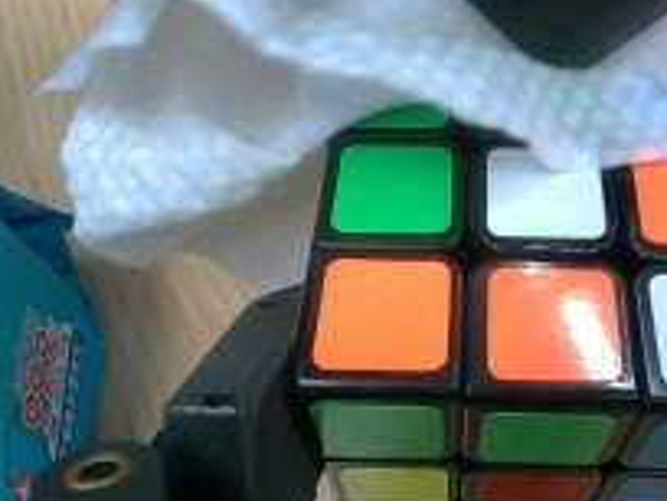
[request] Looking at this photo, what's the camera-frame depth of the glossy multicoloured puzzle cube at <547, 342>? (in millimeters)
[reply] That's 65 mm.
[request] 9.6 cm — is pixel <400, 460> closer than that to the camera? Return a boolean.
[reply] true
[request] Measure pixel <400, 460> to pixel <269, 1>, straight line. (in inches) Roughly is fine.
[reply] Approximately 2 in.
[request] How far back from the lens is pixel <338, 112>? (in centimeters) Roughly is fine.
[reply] It's 9 cm away.
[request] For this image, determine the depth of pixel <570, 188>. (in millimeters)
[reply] Pixel <570, 188> sits about 76 mm away.
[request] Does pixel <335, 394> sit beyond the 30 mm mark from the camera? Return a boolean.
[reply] true
